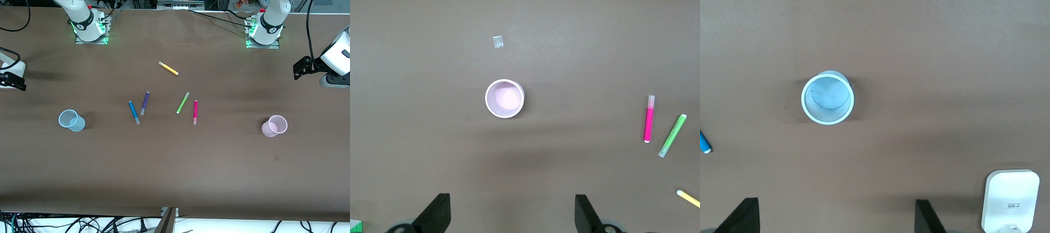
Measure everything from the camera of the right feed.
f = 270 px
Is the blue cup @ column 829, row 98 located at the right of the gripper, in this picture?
no
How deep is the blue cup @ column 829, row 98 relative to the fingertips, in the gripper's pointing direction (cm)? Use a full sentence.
Looking down the gripper's axis, the fingertips are behind the blue cup @ column 829, row 98 by 39.5 cm.
